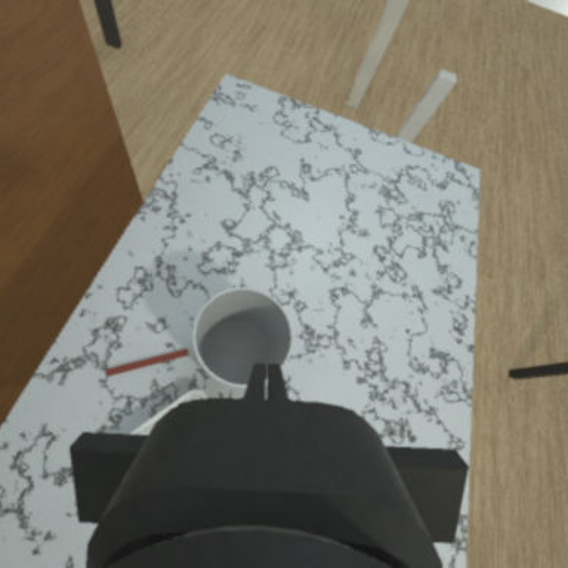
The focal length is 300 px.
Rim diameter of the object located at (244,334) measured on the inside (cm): 9cm
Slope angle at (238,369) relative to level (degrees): 0 deg
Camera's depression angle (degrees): 64 deg
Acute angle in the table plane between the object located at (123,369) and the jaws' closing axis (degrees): 19 deg
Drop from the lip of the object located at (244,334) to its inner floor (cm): 10cm
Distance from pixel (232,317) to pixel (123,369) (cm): 14cm
